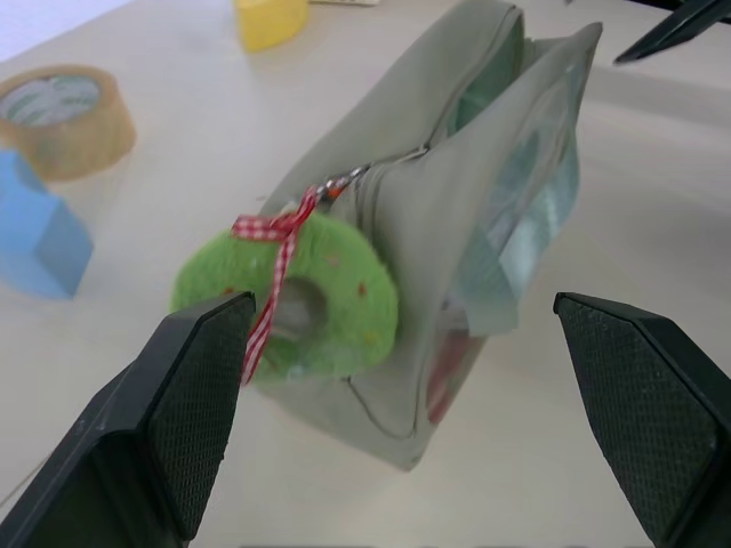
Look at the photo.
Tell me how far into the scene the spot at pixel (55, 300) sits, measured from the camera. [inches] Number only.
11.9
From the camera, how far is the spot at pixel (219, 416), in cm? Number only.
7.9
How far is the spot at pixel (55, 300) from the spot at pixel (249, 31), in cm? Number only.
34.9
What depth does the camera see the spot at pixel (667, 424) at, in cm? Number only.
6.7
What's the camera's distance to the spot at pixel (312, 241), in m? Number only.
0.131
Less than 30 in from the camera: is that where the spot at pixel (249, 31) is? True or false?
true
